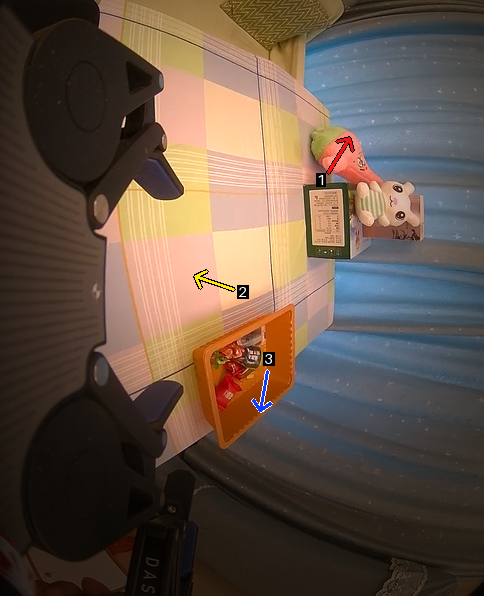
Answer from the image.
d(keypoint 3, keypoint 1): 73.7 cm
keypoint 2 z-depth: 45.0 cm
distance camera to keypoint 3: 54.4 cm
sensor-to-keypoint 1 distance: 66.5 cm
